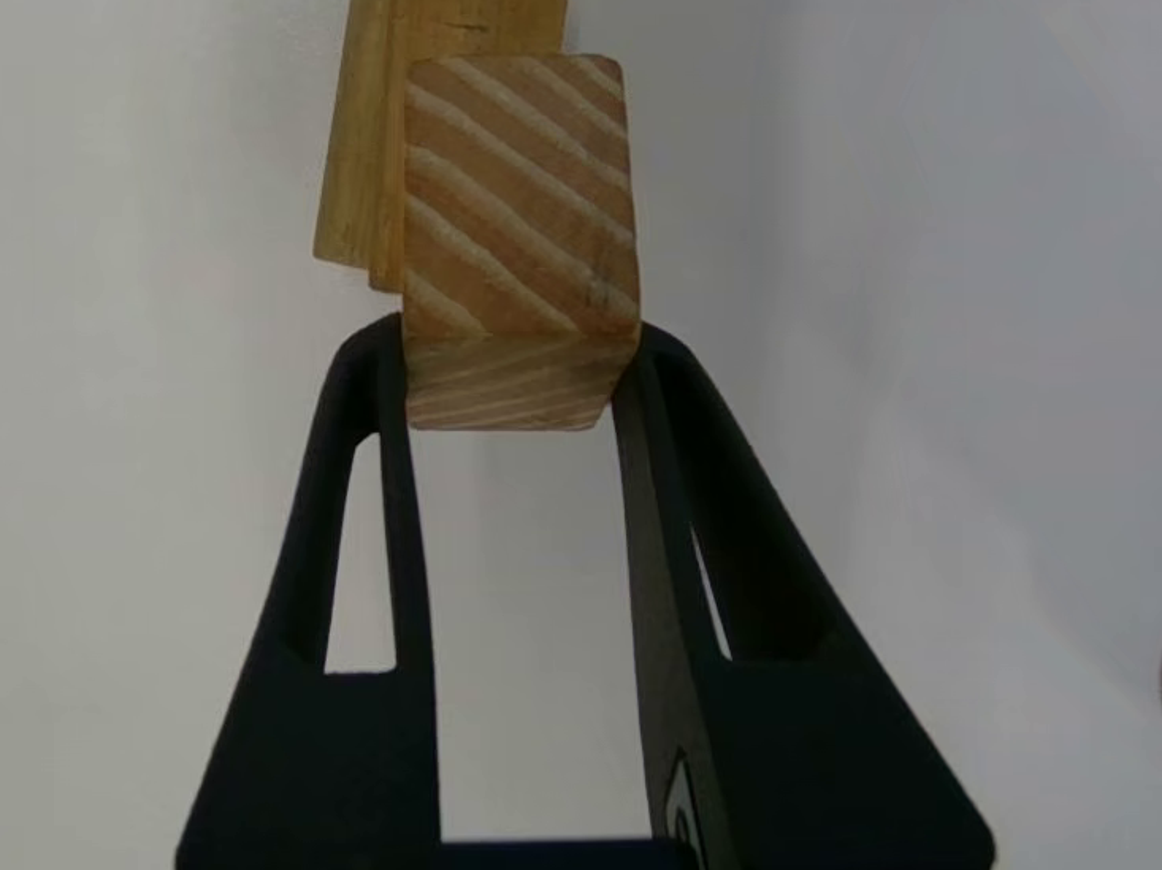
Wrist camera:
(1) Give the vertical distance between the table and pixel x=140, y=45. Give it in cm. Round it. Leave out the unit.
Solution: 0
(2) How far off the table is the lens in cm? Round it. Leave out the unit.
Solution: 23
